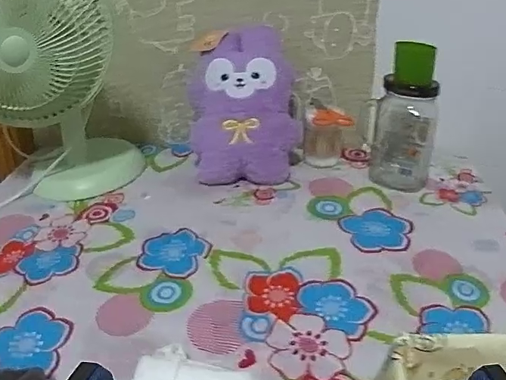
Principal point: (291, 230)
Locate the pale green fan in 3D relative to the camera. Output x, y, z in millimeters, where the axes are x right, y forward, z up. -> [-271, 393, 234]
If the camera's axes are x right, y forward, z up, what are the coordinates of the purple plush toy relative to the camera, in millimeters? -> [-61, 564, 190]
